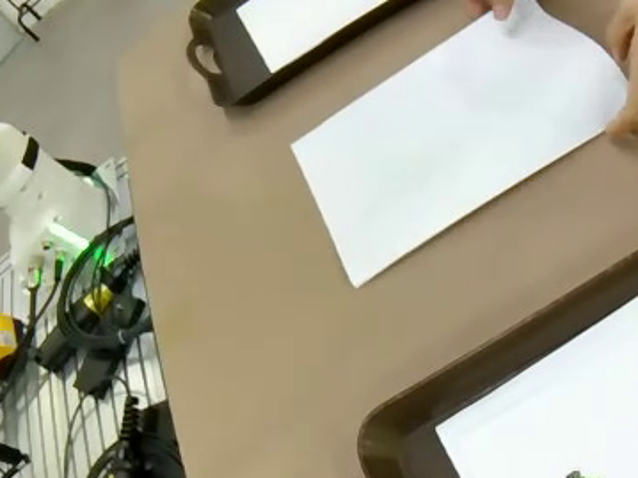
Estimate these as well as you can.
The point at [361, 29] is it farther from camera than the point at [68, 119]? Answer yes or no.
no
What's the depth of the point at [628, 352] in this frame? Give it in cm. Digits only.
39.2
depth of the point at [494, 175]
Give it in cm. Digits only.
52.3
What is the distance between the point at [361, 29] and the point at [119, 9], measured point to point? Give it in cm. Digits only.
365.2
